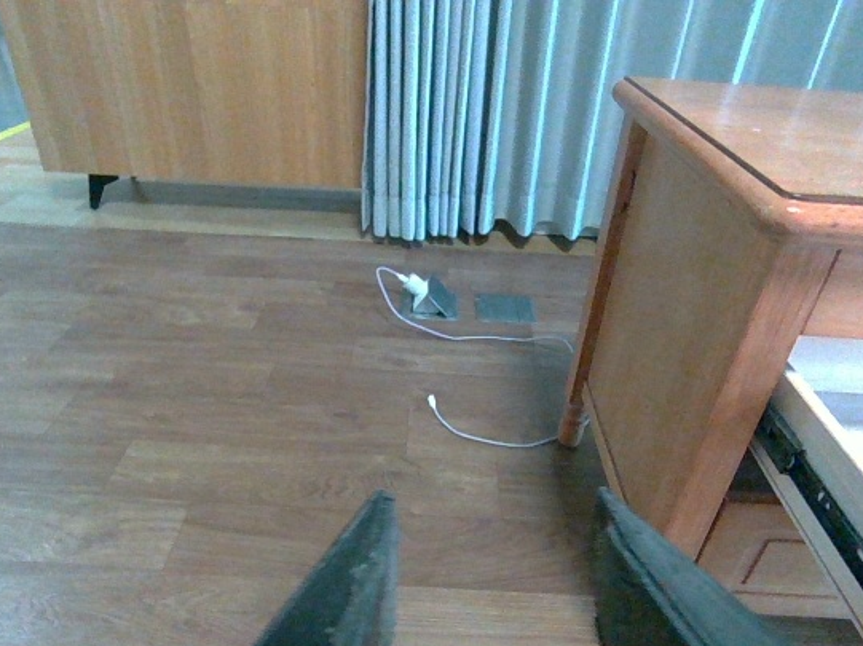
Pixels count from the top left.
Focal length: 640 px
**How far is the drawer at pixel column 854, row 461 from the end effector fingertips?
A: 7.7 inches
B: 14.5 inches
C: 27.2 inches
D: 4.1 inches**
B

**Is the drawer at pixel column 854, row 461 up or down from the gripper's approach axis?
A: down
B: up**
A

